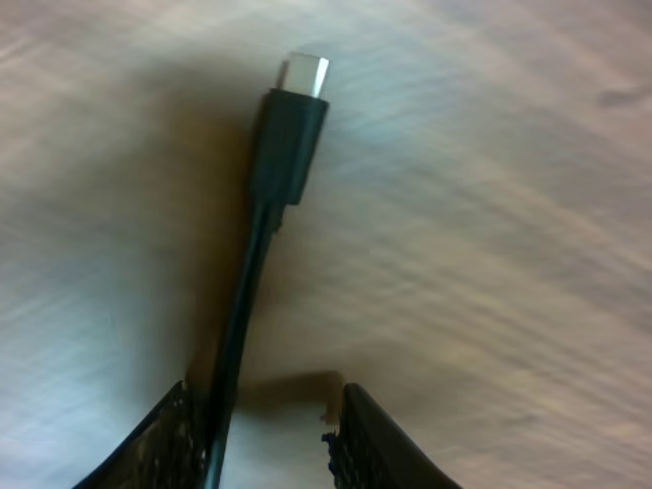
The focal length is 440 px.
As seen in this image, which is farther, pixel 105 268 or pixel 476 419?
pixel 476 419

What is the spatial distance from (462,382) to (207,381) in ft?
0.195

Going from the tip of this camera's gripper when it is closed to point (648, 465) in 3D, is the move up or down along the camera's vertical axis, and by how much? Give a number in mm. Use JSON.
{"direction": "down", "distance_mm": 22}

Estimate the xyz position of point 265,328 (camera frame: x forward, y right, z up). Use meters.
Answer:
(0.096, -0.013, -0.018)

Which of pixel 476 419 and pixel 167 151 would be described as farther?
pixel 476 419

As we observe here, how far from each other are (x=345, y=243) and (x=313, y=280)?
11 millimetres

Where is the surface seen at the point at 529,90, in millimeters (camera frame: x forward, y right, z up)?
(95, 42, 32)

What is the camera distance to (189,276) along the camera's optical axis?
0.296 feet

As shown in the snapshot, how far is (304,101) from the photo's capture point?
3.32 inches

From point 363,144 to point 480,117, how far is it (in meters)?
0.025

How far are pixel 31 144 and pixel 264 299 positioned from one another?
0.056 metres

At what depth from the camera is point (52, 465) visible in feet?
0.306

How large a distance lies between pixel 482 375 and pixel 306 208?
0.058 meters

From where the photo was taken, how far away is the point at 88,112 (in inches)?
3.16

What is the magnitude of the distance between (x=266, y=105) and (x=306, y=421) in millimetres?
71

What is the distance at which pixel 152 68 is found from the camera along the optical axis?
3.18 inches

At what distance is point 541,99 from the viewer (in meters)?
0.096

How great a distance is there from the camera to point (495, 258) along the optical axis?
10.2cm

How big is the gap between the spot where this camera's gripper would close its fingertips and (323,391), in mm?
12

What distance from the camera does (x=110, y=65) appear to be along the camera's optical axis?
3.12 inches

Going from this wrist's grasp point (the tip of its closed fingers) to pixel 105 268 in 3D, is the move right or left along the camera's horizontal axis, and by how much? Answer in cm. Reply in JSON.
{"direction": "left", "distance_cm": 3.5}

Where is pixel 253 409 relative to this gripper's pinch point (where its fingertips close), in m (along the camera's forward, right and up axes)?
(0.005, -0.006, -0.003)

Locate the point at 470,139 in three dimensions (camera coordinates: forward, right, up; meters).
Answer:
(0.095, 0.030, 0.022)

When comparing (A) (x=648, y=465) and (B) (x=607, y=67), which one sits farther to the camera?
(A) (x=648, y=465)

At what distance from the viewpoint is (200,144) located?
0.280 ft
